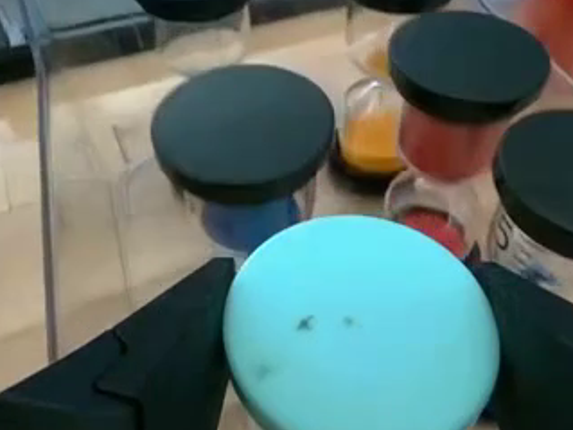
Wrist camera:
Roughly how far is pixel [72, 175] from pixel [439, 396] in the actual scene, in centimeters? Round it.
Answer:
23cm
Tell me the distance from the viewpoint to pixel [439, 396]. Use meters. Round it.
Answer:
0.09m
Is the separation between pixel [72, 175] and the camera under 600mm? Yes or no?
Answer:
yes
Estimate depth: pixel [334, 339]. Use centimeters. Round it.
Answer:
9cm
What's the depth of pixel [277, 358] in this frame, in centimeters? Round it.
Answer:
9cm
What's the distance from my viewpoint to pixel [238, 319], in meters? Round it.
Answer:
0.09m
